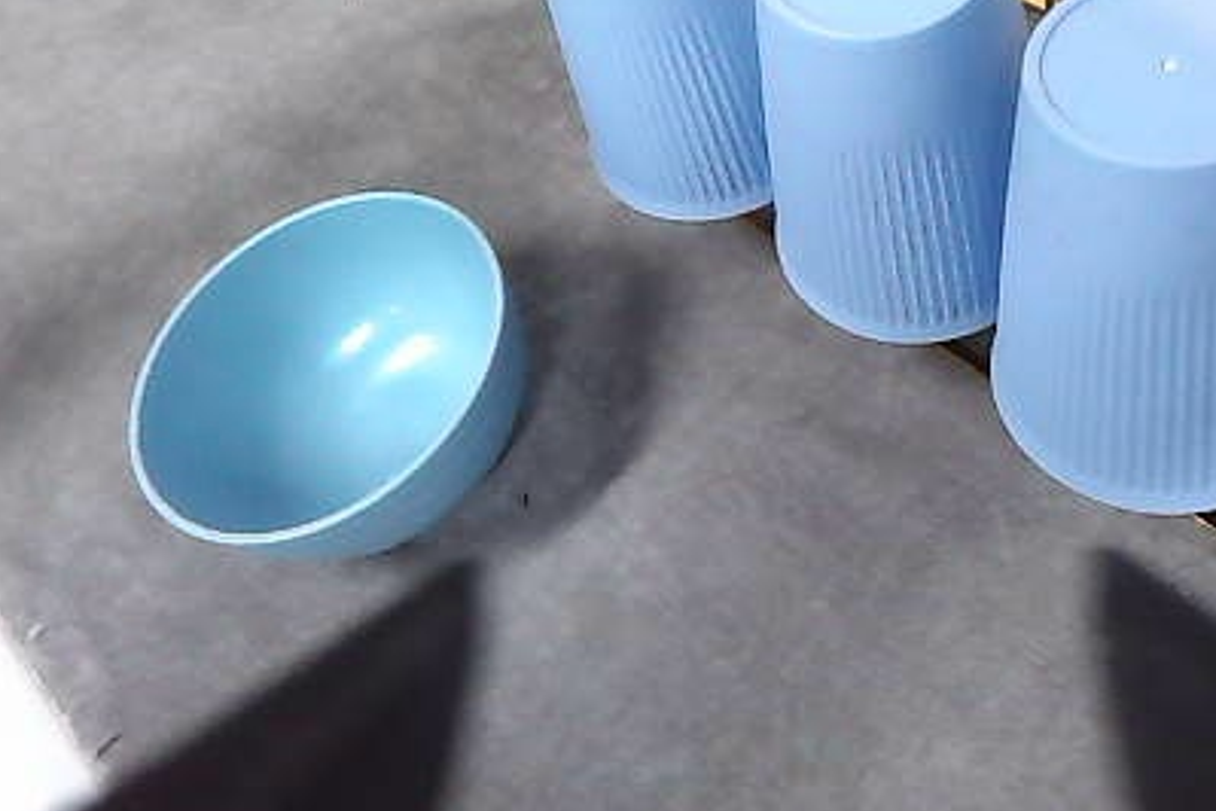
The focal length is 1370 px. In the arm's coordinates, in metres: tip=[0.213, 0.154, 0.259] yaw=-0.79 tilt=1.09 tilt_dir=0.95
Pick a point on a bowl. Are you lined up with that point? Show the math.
Bowl: at (327, 373)
Spot straight below the gripper: below the picture
Gap right in the picture ≈ -0.219 m
Gap up in the picture ≈ 0.206 m
Picture right, in the arm's axes = (cos(yaw), sin(yaw)) = (cos(-0.79), sin(-0.79)) = (0.704, -0.710)
Picture up, in the arm's axes = (-sin(yaw), cos(yaw)) = (0.710, 0.704)
Move = gap right · picture right + gap up · picture up = -0.219 · (0.704, -0.710) + 0.206 · (0.710, 0.704) = (-0.008, 0.301) m
Target = tip + move = (0.213, 0.154) + (-0.008, 0.301) = (0.205, 0.455) m
Length of the move = √((-0.008)² + 0.301²) = 0.301 m
Lined up (within 0.02 m)? 0.301 ≥ 0.02, so no
